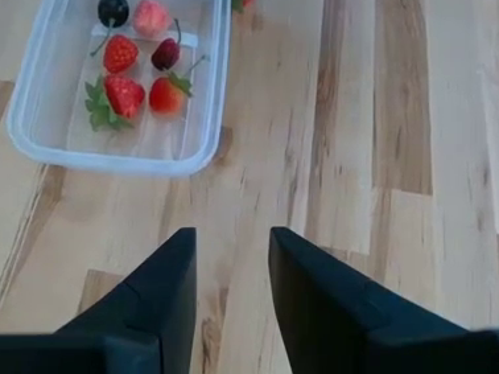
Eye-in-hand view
Question: For someone being photographed and looking back at this camera, is the dark round berry located at (112, 11) on their left or right?
Answer: right

Question: Bucketing x into two bins where bin 0 is the left half, which does the strawberry located at (151, 20) fall in, column 0 or column 1?
Answer: column 0

